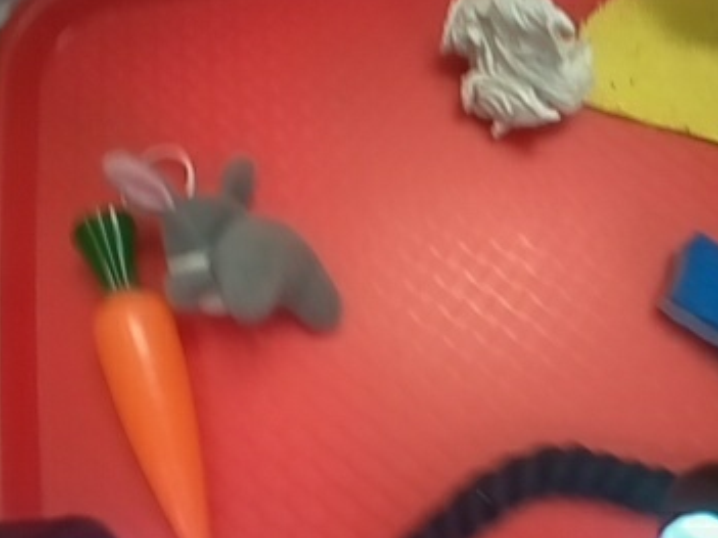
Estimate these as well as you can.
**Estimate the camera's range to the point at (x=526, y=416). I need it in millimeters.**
It's 237 mm away.

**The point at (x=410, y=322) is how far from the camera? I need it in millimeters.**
The depth is 248 mm.

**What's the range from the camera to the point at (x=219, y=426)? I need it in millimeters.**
244 mm, roughly.

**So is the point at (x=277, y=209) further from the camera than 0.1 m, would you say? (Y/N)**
Y

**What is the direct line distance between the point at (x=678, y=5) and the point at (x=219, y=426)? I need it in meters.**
Around 0.247 m.

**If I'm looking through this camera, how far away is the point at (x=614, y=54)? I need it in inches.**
10.6 in, roughly.

